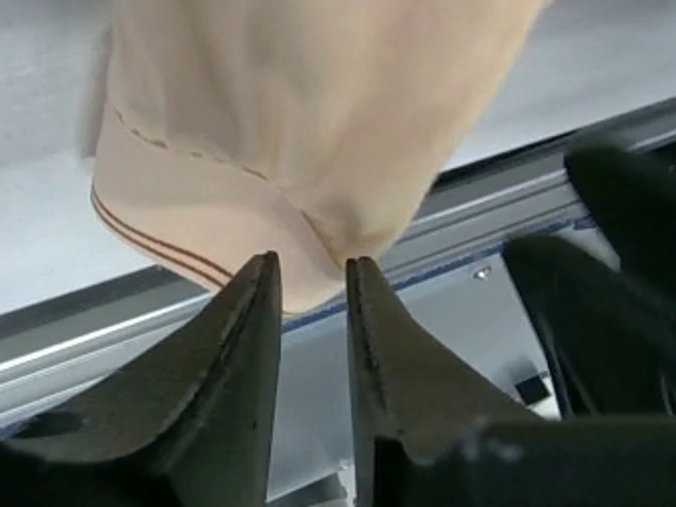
Pixel (426, 305) vs pixel (402, 391): is the first one nearer the camera? Answer yes or no.
no
Pixel (103, 415) vs pixel (49, 479): is the first one nearer the camera? Answer yes or no.
no
Pixel (321, 169) vs pixel (49, 153): is the first one nearer the camera? Answer yes or no.
yes
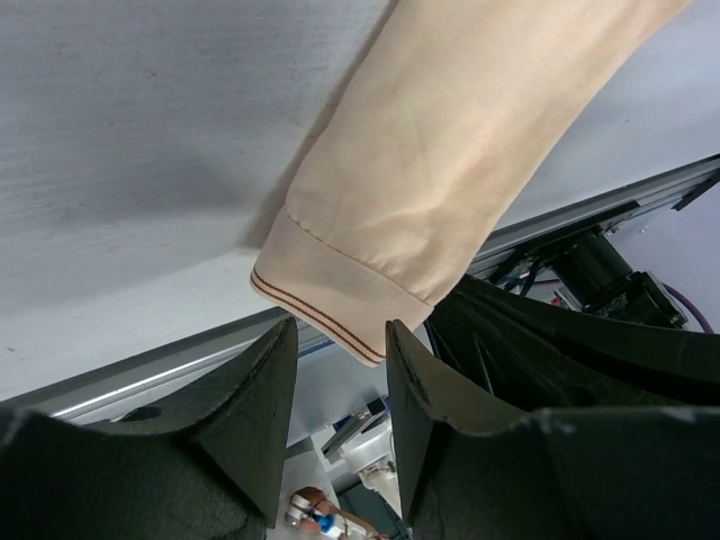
Pixel (101, 300) vs pixel (206, 524): is the first one nearer the camera? Answer yes or no.
no
Pixel (343, 444) vs pixel (650, 251): is the first one nearer the camera? Answer yes or no.
no
Pixel (609, 327) vs pixel (658, 18): is the first one nearer the camera? Answer yes or no.
no
